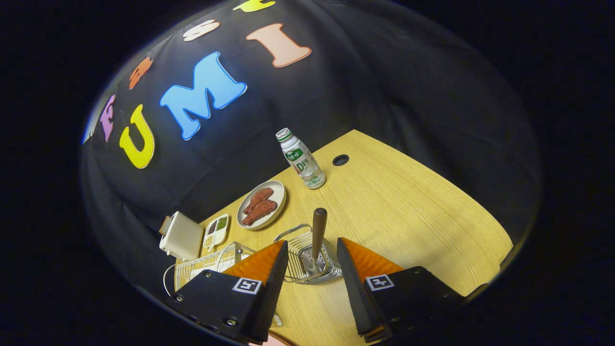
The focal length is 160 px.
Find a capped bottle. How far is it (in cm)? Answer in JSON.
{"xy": [302, 159], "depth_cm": 37.1}
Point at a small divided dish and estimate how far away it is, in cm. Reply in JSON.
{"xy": [216, 230], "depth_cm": 50.0}
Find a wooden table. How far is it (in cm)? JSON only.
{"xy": [408, 216], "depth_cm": 24.5}
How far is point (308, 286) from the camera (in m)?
0.23
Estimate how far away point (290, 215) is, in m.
0.41
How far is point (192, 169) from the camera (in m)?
0.54
